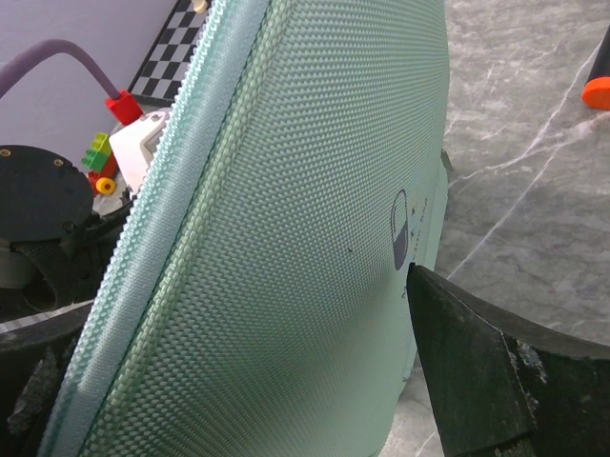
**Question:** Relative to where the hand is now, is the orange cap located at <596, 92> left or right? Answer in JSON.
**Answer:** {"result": "right"}

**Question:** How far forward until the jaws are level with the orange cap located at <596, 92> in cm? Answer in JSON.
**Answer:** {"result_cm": 19.7}

